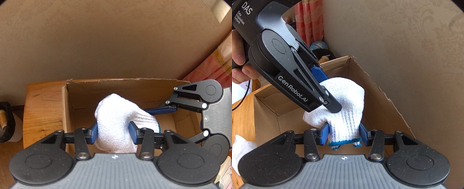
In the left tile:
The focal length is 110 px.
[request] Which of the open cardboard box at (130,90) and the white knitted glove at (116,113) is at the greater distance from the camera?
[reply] The open cardboard box is further away.
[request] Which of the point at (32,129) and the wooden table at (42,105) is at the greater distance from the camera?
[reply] The wooden table at (42,105) is further away.
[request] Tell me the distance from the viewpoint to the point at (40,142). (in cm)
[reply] Approximately 6.2 cm.
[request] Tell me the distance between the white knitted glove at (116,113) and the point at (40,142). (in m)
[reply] Just about 0.105 m.
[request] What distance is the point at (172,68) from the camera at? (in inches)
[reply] Maybe 24.6 in.
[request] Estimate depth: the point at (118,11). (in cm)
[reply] Looks like 25.7 cm.
